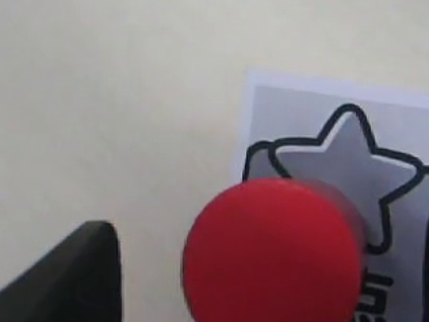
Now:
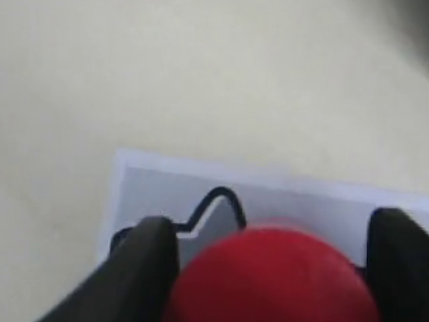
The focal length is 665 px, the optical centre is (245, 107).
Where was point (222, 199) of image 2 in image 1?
[350, 115]
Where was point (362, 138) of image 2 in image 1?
out of view
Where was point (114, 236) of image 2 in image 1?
[248, 148]
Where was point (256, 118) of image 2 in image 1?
[382, 38]
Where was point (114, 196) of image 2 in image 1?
[247, 112]
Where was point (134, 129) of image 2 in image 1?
[265, 50]
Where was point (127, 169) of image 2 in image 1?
[258, 88]
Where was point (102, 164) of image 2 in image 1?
[235, 83]
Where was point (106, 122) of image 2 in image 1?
[238, 44]
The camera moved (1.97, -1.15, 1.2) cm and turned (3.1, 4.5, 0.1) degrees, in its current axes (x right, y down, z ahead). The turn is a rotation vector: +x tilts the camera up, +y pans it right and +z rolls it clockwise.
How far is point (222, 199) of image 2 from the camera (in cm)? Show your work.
Same point in image 1: (350, 115)
Lens distortion: small
Corrected for the turn = (350, 115) rotated by (-3.1, -4.5, -0.1) degrees = (297, 151)
Parallax in x = 297 - 222 = 75 px
Pixels from centre = 297 - 245 = 52 px
Depth = (focal length * move right - pixels from centre * move ahead) / parallax = (665 * 1.97 - 52 * 1.2) / 75 = (1310.05 - 62.4) / 75 = 1247.65 / 75 = 16.6 cm
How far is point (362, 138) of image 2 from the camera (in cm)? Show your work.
Same point in image 1: out of view, so can't triangulate
Depth by eye ≈ 16.6 cm
